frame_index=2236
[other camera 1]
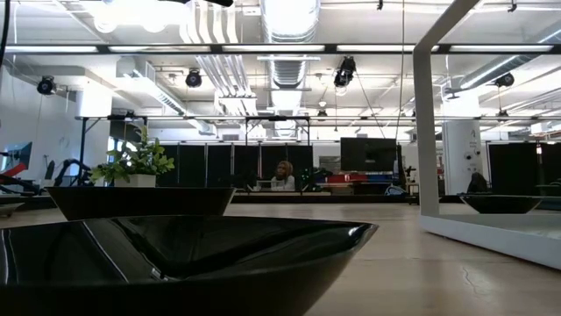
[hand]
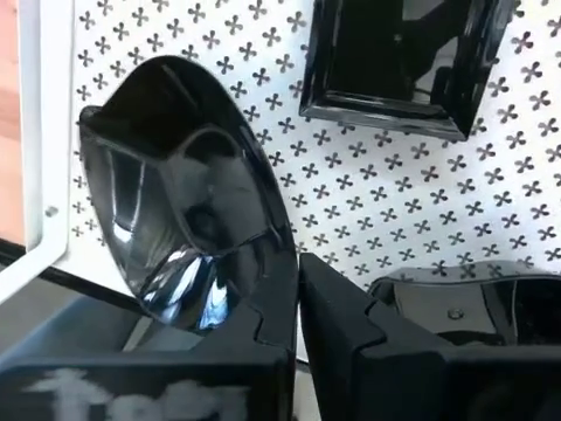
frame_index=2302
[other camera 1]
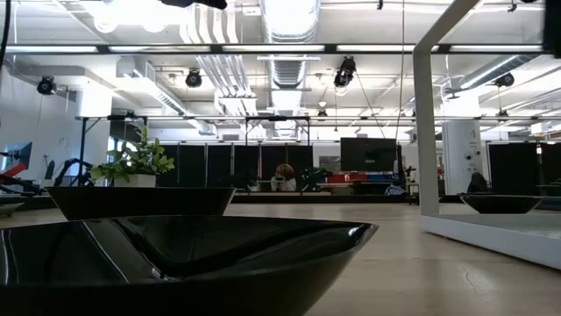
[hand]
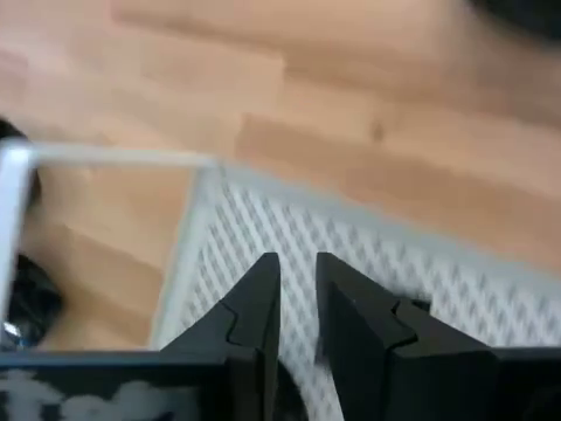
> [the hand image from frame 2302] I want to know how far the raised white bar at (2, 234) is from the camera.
13.7 centimetres
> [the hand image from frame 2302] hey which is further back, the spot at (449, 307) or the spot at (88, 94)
the spot at (88, 94)
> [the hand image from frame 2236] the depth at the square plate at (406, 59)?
14.0 centimetres
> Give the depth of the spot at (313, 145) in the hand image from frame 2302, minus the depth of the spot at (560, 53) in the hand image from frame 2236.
11.9 centimetres
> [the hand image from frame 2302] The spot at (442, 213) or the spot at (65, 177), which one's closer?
the spot at (442, 213)
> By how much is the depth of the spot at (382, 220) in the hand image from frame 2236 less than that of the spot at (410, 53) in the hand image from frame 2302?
5.5 centimetres
